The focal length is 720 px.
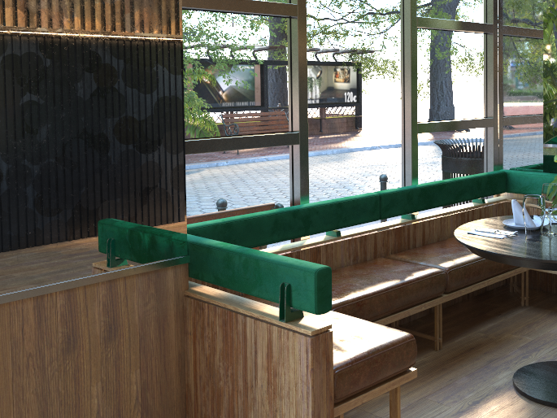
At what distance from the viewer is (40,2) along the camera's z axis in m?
2.63

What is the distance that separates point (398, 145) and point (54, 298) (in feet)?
8.19

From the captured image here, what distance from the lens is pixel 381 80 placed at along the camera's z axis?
4.45 meters

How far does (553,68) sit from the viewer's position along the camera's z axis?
16.3ft

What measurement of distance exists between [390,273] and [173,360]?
4.19ft

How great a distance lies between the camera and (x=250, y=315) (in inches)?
111

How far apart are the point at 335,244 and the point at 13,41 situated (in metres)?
2.07

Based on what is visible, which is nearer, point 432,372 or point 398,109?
point 432,372

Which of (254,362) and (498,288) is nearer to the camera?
(254,362)

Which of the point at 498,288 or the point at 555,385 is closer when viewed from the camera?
the point at 555,385

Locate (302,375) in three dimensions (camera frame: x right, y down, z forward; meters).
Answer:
(0.09, 0.58, 2.63)

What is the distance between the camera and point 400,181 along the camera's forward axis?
4668 mm

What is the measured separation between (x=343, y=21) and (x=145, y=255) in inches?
76.4

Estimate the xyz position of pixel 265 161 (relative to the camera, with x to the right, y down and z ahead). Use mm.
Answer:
(-68, -256, 3929)

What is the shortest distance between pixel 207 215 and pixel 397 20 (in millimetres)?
1805

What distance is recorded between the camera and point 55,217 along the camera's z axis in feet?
9.11

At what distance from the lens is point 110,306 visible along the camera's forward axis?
2.96 meters

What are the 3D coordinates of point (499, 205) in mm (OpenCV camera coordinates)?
(1598, -15, 5115)

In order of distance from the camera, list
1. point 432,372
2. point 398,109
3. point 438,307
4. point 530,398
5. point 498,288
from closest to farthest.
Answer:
point 530,398
point 432,372
point 438,307
point 398,109
point 498,288

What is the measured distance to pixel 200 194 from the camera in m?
3.69

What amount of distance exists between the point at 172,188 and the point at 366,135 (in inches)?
66.5

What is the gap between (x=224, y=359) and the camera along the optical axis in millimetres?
2989

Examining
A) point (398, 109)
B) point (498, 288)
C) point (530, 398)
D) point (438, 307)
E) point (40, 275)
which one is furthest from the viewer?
point (498, 288)
